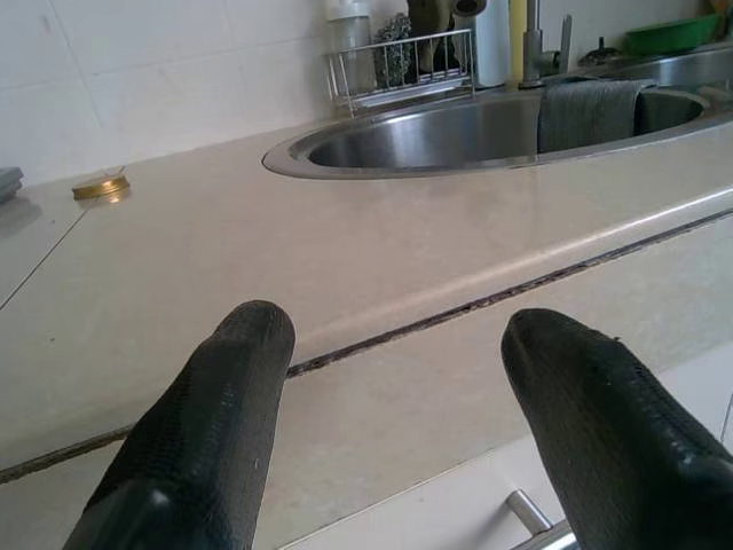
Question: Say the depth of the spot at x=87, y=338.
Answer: 16.6 cm

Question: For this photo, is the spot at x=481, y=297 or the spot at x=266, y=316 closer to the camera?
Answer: The spot at x=266, y=316

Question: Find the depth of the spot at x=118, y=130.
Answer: 59.6 cm

